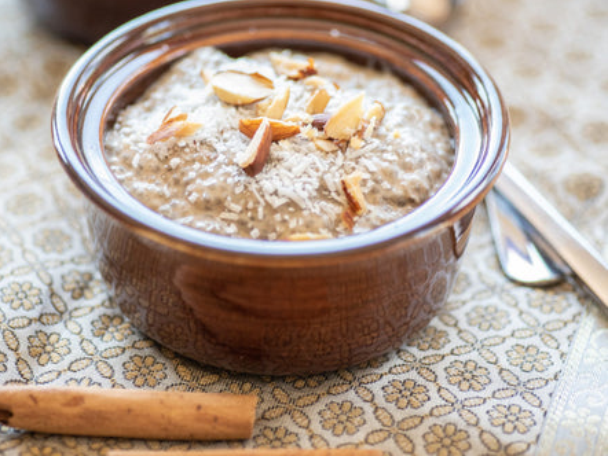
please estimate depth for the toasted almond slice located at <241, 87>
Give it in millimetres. 365 millimeters.
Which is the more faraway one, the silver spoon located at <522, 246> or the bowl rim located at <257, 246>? The silver spoon.
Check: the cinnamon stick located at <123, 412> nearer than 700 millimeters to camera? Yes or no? Yes.
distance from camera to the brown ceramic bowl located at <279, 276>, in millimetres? 311 millimeters.
